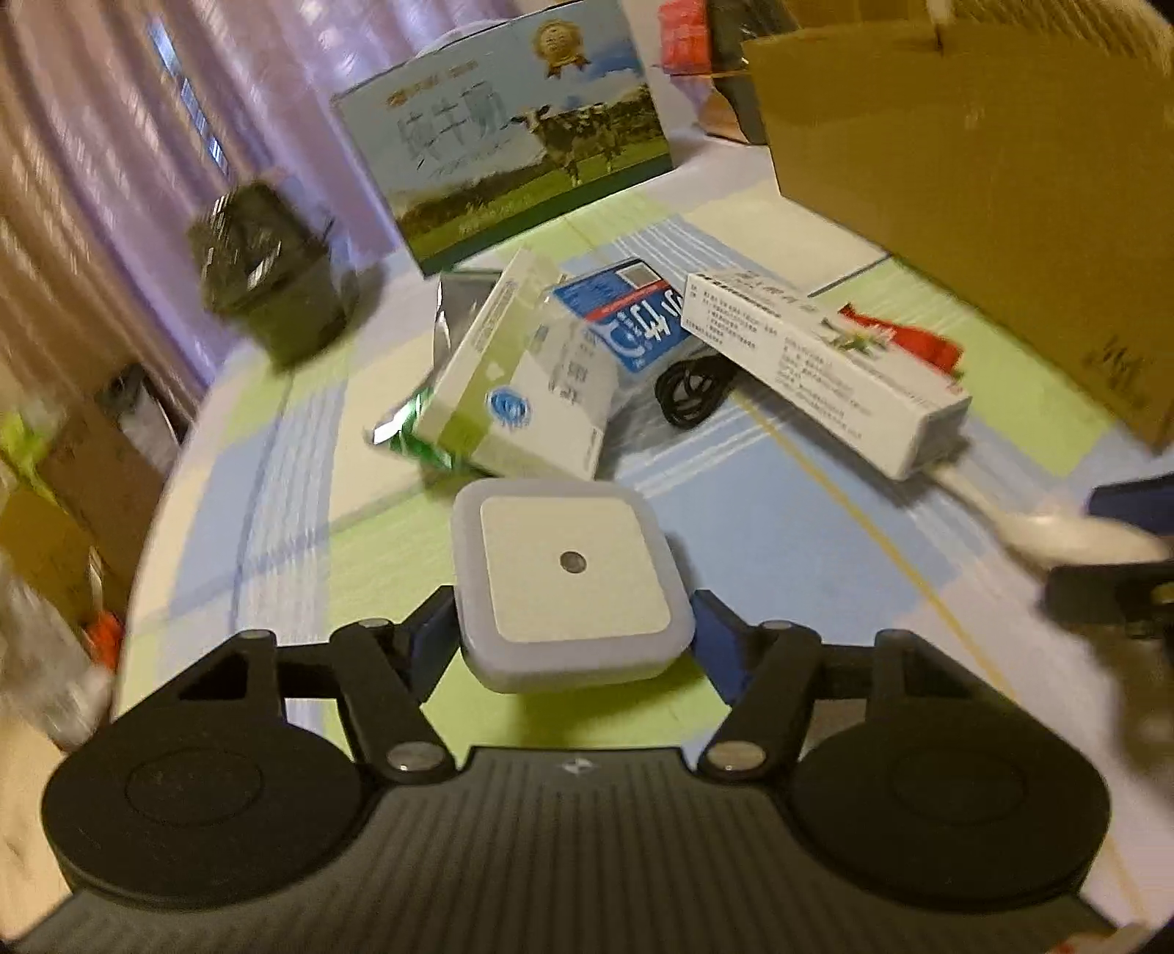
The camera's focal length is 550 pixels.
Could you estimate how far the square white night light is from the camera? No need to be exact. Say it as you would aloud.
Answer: Fourteen centimetres
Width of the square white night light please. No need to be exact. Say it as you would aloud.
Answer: Six centimetres
